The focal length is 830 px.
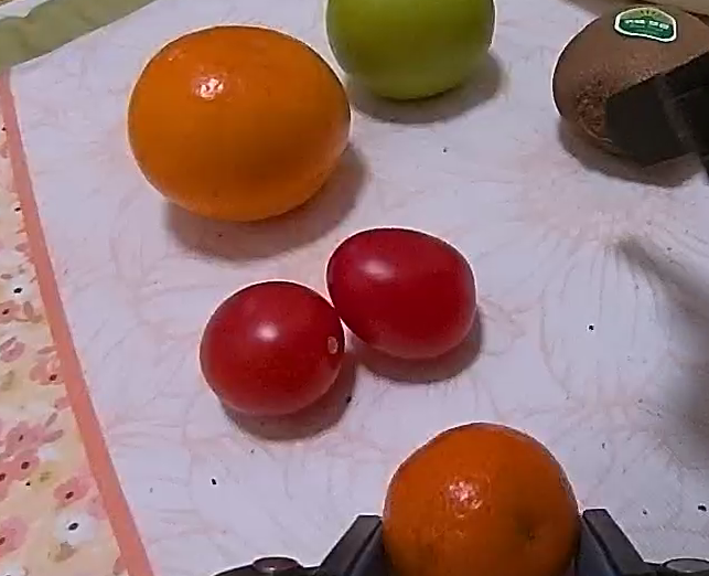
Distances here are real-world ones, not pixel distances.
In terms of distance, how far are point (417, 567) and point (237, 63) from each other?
0.140 meters

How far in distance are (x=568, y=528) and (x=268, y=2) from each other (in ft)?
0.862

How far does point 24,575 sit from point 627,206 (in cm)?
18.6

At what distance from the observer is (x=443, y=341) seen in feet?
0.612

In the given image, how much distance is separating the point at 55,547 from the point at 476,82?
19.4 centimetres

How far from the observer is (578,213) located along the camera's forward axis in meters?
0.224

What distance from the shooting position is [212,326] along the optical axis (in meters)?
0.186

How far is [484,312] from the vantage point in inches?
8.08

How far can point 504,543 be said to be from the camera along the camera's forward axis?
12.8cm

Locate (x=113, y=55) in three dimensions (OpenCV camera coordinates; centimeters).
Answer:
(-10.1, -9.5, 32.1)

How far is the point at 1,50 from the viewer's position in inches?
27.88

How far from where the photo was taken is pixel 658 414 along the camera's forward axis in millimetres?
178

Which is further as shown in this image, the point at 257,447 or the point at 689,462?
the point at 257,447

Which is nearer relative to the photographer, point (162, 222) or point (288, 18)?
point (162, 222)

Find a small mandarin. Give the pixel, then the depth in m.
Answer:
[482, 521], 0.129 m

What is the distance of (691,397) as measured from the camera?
0.585 feet

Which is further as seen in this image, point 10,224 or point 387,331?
point 10,224

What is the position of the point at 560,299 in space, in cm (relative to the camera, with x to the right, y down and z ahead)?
(5.2, 0.3, 20.4)
